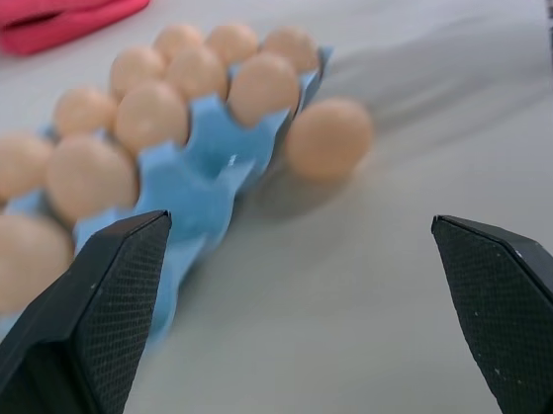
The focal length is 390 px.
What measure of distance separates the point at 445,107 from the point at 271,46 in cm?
12.4

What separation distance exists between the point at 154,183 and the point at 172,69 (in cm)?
8.8

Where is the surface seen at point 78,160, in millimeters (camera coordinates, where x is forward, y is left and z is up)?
(177, 90, 21)

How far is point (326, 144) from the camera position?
205mm

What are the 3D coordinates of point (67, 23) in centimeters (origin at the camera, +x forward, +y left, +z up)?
(43.2, 23.6, 20.8)

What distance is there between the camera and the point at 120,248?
0.072 metres

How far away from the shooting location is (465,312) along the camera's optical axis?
0.287 feet

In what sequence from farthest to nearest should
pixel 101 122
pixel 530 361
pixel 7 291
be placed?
pixel 101 122, pixel 7 291, pixel 530 361

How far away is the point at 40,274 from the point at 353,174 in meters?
0.166

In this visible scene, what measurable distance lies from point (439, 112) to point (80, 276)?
0.249 meters

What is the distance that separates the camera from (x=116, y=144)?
0.209 meters

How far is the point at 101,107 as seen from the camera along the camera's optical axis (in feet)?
0.708

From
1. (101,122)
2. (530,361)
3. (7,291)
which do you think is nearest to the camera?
(530,361)

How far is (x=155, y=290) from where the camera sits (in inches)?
3.65

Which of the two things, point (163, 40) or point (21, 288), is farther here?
point (163, 40)

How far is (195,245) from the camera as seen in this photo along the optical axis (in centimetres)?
17.8

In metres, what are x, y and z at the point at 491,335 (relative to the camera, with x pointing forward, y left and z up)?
(0.076, -0.042, -0.025)

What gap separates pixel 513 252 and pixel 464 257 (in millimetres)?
16

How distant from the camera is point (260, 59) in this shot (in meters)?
0.232

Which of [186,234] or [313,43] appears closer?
[186,234]

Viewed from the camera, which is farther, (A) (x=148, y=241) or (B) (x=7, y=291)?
(B) (x=7, y=291)

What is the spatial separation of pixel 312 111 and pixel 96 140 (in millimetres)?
109

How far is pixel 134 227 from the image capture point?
0.266 ft
